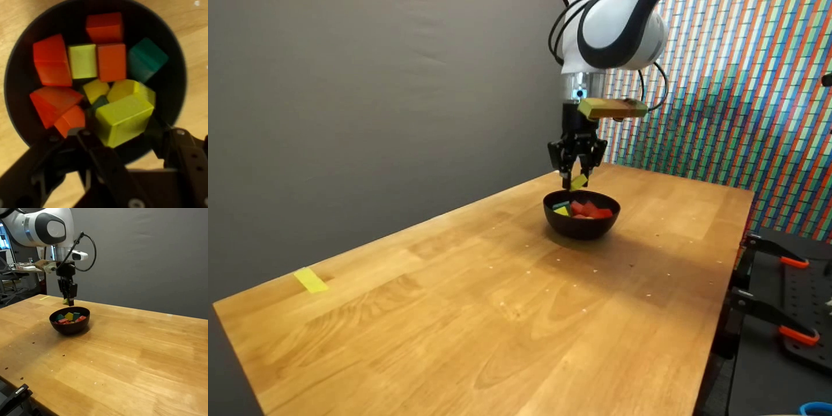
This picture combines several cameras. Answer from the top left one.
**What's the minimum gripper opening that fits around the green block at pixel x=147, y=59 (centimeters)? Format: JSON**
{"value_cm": 3.7}

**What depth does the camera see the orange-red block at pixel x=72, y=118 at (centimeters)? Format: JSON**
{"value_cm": 21.5}

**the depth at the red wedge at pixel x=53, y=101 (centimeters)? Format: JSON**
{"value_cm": 21.9}

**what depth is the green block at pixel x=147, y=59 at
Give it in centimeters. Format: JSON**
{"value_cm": 20.7}

